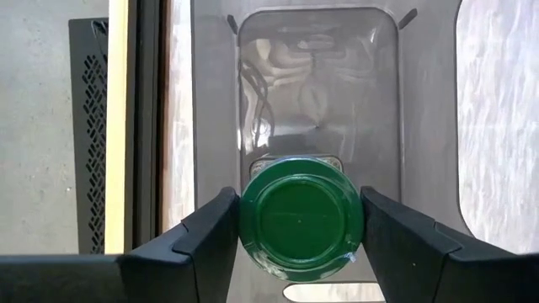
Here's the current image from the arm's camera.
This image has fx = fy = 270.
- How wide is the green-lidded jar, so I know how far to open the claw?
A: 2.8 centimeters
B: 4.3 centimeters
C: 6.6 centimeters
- B
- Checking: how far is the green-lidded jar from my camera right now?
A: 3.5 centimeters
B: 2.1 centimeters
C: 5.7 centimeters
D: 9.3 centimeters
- D
